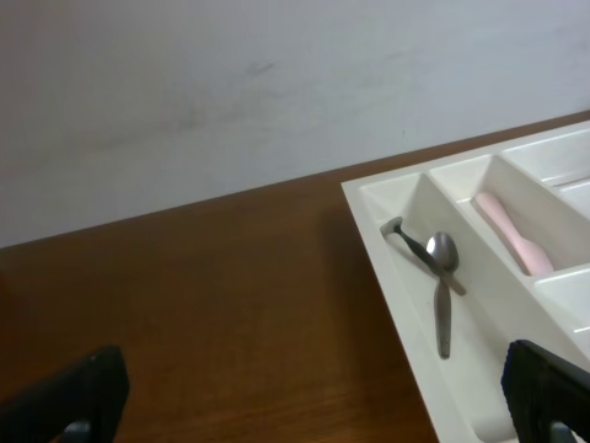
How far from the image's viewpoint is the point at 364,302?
0.355 m

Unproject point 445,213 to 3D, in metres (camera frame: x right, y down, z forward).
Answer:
(0.146, -0.008, 0.380)

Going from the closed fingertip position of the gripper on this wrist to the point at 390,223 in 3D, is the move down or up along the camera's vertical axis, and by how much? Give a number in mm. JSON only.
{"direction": "up", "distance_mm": 32}

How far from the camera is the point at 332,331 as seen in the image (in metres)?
0.335

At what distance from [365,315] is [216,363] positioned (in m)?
0.132

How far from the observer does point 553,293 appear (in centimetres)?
25.8

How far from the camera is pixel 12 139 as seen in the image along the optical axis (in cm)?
60.2

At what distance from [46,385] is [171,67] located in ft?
1.818

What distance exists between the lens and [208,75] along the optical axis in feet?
1.843

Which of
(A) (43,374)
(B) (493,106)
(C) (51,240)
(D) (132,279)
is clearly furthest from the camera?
(C) (51,240)

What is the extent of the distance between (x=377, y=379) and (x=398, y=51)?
0.445m

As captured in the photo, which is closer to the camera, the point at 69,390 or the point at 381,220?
the point at 69,390

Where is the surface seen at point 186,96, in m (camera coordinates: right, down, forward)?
(-0.154, -0.177, 0.575)

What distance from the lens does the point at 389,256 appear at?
324mm

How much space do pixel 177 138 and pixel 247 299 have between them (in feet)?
1.019

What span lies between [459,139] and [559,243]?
316mm

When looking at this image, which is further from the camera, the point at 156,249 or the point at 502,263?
the point at 156,249

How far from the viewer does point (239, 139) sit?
1.983 feet

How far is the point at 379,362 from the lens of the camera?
29.5 centimetres

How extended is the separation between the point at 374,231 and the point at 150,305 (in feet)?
0.828

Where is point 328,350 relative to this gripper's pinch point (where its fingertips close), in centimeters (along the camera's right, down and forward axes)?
(2.3, 6.9, 22.4)

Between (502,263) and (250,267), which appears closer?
(502,263)

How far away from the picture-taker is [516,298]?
266 mm

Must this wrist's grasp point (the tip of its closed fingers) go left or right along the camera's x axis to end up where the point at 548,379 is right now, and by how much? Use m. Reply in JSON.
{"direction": "right", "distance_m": 0.045}

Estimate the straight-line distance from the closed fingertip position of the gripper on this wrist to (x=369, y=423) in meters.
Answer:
0.195

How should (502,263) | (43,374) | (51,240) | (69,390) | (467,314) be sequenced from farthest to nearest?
(51,240), (43,374), (467,314), (502,263), (69,390)

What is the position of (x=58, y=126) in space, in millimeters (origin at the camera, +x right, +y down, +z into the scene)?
(-341, -138, 593)
